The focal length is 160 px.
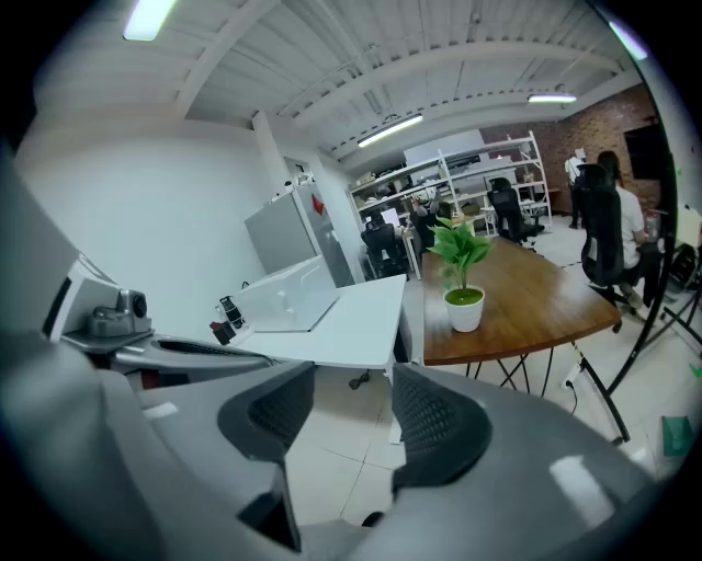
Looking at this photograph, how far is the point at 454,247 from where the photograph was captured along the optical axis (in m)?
0.336
